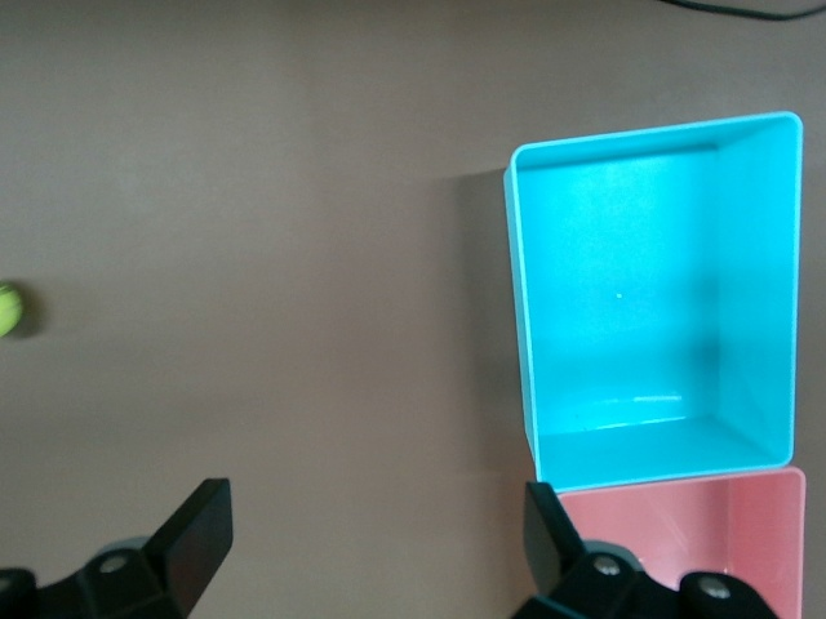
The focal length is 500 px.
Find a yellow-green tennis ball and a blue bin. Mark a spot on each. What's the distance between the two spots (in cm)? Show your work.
Yellow-green tennis ball: pixel (9, 297), depth ≈ 52.3 cm
Blue bin: pixel (654, 245), depth ≈ 52.6 cm
Offset in the image plane ≈ 68.4 cm
Depth offset = 52.6 - 52.3 = 0.3 cm
Total distance = √(offset in the image plane² + depth offset²) = √(68.4² + 0.3²) = 68.4 cm
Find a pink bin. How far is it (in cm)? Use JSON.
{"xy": [736, 525], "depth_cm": 57.3}
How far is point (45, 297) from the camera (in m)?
0.54
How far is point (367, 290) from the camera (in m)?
0.54
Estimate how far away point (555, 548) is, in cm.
11.5
